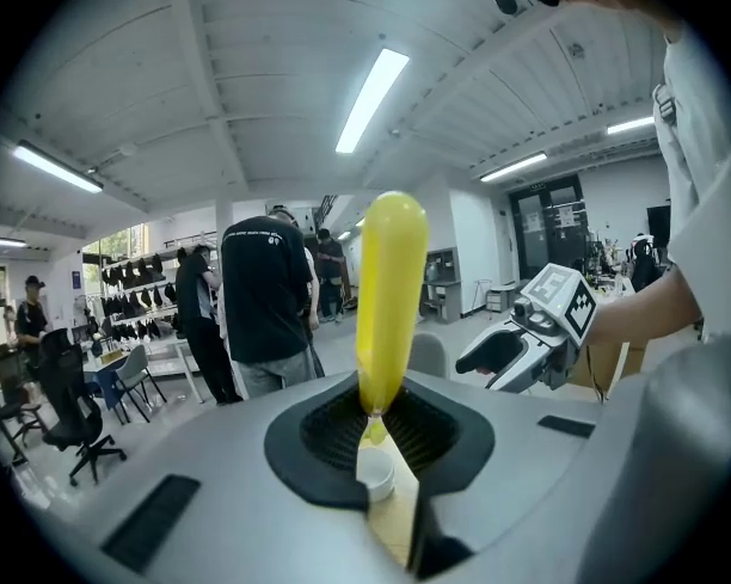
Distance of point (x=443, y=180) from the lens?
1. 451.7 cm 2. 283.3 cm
2
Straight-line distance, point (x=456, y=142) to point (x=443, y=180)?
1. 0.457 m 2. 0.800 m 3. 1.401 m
2
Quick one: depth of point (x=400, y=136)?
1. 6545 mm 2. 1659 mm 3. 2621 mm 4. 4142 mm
2
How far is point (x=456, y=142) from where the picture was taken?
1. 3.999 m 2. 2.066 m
2
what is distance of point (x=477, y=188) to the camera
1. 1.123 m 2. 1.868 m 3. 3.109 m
3
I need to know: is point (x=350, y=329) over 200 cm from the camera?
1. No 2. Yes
2
